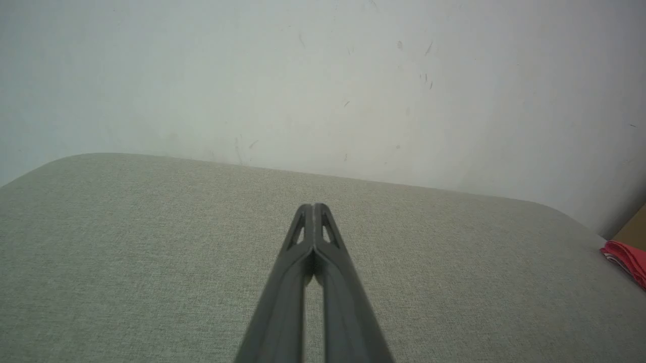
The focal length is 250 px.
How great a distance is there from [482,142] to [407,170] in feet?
0.668

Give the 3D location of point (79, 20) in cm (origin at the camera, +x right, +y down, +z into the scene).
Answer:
(-45.8, -29.5, 44.3)

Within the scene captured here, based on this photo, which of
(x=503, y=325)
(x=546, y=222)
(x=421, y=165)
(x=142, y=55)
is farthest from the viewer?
(x=421, y=165)

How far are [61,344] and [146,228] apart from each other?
0.404 feet

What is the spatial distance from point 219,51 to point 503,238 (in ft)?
1.948

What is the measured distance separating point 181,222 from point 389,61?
19.08 inches

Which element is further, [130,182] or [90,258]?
[130,182]

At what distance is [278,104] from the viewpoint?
0.552 meters

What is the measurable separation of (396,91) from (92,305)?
582 mm

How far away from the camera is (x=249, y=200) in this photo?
34.8 centimetres

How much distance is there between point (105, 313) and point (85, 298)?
0.026 meters

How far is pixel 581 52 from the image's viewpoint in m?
0.528

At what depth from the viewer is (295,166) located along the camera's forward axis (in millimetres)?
631

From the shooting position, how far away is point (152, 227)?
273mm

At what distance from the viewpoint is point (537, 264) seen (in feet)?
1.034

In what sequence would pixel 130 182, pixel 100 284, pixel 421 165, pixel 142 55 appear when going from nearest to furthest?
pixel 100 284 < pixel 130 182 < pixel 142 55 < pixel 421 165

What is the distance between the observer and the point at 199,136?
0.577 meters

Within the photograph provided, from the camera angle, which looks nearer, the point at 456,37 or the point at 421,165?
the point at 456,37

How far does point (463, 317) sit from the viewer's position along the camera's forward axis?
0.232 metres

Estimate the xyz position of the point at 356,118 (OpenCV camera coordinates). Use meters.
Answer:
(0.083, -0.131, 0.578)

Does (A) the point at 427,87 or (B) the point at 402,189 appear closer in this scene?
(B) the point at 402,189

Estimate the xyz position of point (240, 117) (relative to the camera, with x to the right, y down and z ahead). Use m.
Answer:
(-0.180, -0.131, 0.561)

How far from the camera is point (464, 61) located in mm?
526
